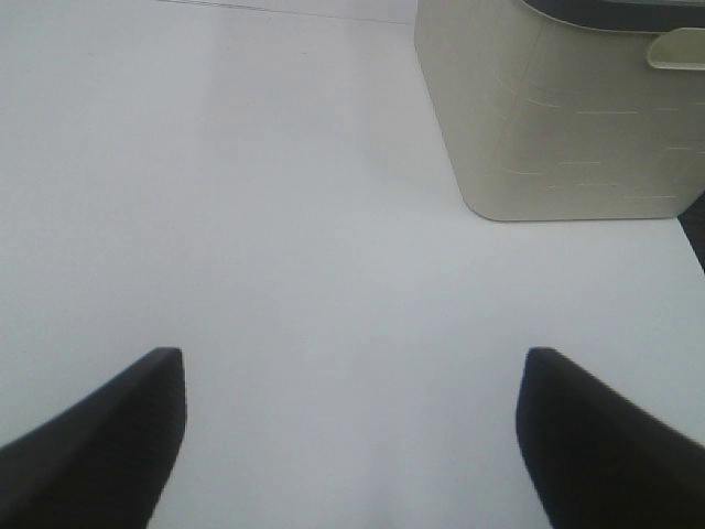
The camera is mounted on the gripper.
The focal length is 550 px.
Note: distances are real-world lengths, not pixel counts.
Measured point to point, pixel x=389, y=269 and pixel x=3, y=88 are 41.7 centimeters apart.
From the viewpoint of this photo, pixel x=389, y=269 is 44.5 centimeters away.
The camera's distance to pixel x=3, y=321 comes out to 38.5 centimeters.
